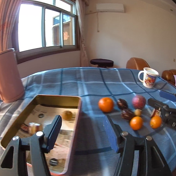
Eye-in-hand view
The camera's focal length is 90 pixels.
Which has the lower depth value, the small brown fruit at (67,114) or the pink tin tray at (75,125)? pink tin tray
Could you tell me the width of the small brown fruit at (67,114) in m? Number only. 0.031
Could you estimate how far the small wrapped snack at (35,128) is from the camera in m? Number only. 0.159
